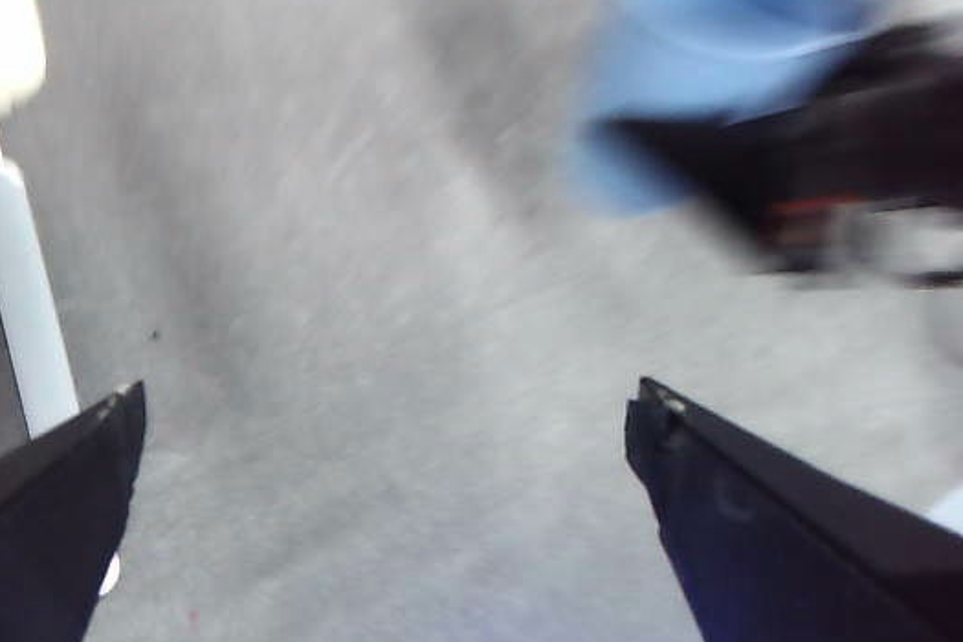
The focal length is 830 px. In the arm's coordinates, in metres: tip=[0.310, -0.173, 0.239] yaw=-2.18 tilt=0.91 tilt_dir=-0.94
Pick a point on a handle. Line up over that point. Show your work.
Handle: at (39, 360)
Where the gripper would land: (156, 594)
Offset right in the picture ≈ -0.057 m
Offset up in the picture ≈ 0.078 m
Picture right, in the arm's axes = (cos(yaw), sin(yaw)) = (cos(-2.18), sin(-2.18)) = (-0.572, -0.820)
Picture up, in the arm's axes = (-sin(yaw), cos(yaw)) = (0.820, -0.572)
Move = offset right * picture right + offset up * picture up = -0.057 * (-0.572, -0.820) + 0.078 * (0.820, -0.572) = (0.097, 0.002) m
Target = tip + move = (0.310, -0.173) + (0.097, 0.002) = (0.407, -0.171) m
Distance to move = sqrt(0.097^2 + 0.002^2) = 0.097 m
Already lined up (within 0.02 m)? 0.097 >= 0.02, so no
